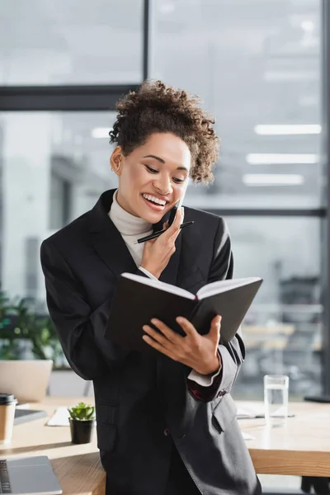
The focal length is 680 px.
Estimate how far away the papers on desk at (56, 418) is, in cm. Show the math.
Edge pixels: (45, 424), (69, 424)
Physical size ≈ 7.8 cm
Apparent size = 69 - 45 = 24 px
Depth = focal length * physical size / apparent size = 680 * 7.8 / 24 = 221.0 cm
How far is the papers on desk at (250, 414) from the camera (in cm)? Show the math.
Edge pixels: (237, 413), (263, 413)
Physical size ≈ 9.1 cm
Apparent size = 263 - 237 = 26 px
Depth = focal length * physical size / apparent size = 680 * 9.1 / 26 = 238.0 cm
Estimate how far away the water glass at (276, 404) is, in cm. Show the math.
Edge pixels: (276, 375), (276, 426)
Physical size ≈ 16.5 cm
Apparent size = 426 - 375 = 51 px
Depth = focal length * physical size / apparent size = 680 * 16.5 / 51 = 220.0 cm
